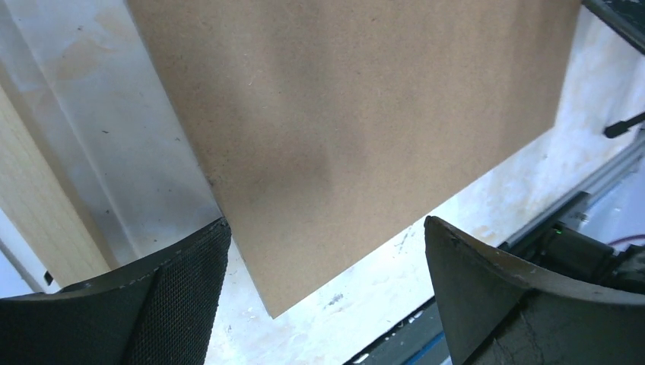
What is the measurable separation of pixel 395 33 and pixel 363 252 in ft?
0.439

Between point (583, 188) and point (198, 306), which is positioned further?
point (583, 188)

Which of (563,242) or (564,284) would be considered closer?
(564,284)

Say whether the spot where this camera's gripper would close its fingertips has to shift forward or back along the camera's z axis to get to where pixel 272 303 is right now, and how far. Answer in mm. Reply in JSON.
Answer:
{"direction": "forward", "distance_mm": 40}

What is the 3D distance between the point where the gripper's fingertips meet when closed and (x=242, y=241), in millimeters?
44

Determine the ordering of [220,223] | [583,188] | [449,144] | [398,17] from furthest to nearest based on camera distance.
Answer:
1. [583,188]
2. [449,144]
3. [398,17]
4. [220,223]

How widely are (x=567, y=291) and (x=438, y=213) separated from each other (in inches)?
7.54

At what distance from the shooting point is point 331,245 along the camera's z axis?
0.647ft

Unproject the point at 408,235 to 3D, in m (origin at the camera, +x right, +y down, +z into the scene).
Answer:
(0.060, 0.039, 0.243)

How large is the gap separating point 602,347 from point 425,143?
0.163m

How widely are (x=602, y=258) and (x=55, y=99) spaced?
0.469 m

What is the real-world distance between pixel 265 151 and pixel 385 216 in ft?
0.333

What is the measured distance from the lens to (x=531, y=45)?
0.236 m

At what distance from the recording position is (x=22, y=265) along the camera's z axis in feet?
0.368

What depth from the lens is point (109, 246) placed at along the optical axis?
0.413 ft

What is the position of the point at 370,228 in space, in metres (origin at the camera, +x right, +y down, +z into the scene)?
(0.027, 0.030, 0.212)

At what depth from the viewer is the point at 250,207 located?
0.508 ft

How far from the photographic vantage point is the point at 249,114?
137mm

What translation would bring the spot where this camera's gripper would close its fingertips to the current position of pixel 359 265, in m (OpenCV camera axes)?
(0.021, 0.037, 0.074)

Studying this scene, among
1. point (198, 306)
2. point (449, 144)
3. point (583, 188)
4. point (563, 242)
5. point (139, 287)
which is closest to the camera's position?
point (139, 287)

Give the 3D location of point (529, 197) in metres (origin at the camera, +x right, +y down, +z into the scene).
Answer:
(0.216, 0.016, 0.348)

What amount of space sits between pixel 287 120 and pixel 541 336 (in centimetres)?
11.8

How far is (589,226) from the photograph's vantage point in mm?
526

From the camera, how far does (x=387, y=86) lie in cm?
17.3

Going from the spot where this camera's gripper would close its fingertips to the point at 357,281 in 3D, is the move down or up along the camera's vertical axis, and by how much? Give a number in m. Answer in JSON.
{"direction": "down", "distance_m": 0.050}

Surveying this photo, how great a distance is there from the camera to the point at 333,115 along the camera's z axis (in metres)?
0.161

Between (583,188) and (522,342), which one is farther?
(583,188)
